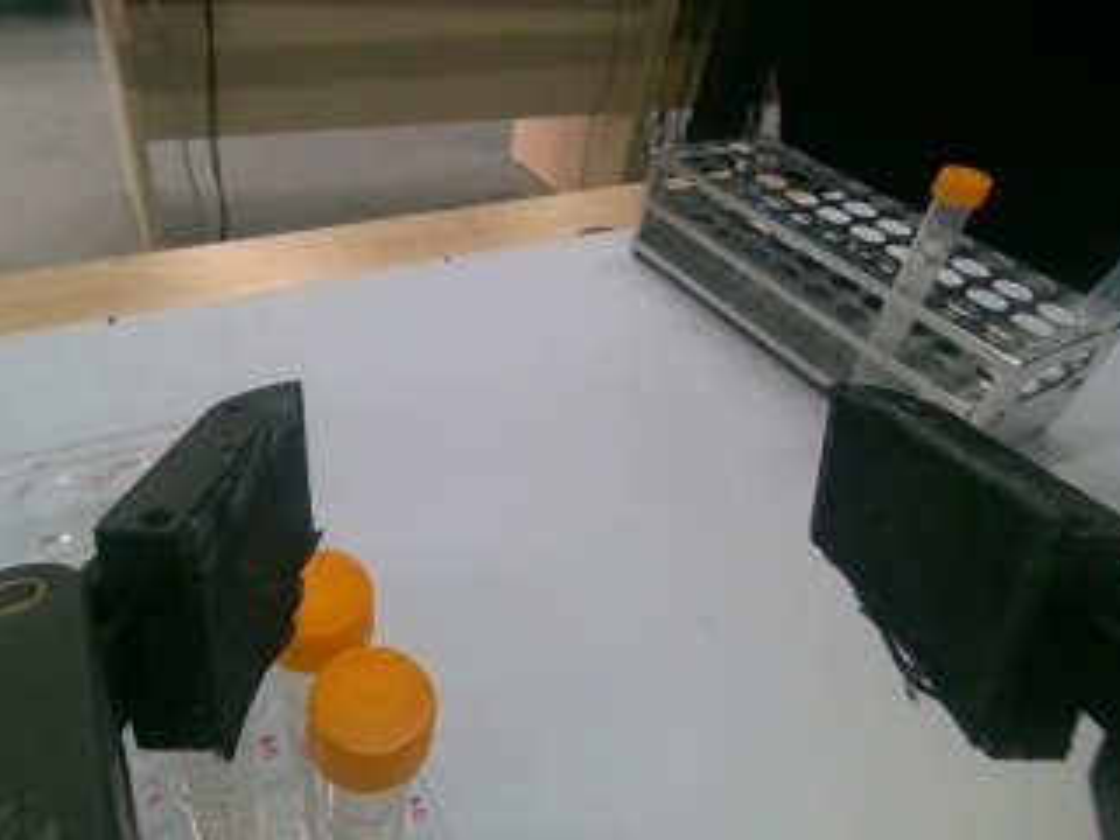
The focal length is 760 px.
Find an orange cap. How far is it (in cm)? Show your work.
Pixel: (369, 708)
Edge pixels: (371, 649), (371, 792)
Size in the image = 792 − 649 = 143 px
Physical size ≈ 2.2 cm
Depth = focal length × physical size ÷ size in the image = 760 × 2.2 ÷ 143 = 11.7 cm
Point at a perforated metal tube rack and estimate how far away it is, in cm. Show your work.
Pixel: (768, 232)
Edge pixels: (648, 185), (1070, 399)
Size in the image = √((1070 − 648)² + (399 − 185)²) = 473 px
Physical size ≈ 25.6 cm
Depth = focal length × physical size ÷ size in the image = 760 × 25.6 ÷ 473 = 41.1 cm
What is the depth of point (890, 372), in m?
0.375
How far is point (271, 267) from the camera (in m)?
0.491
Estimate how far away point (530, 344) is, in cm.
42.1
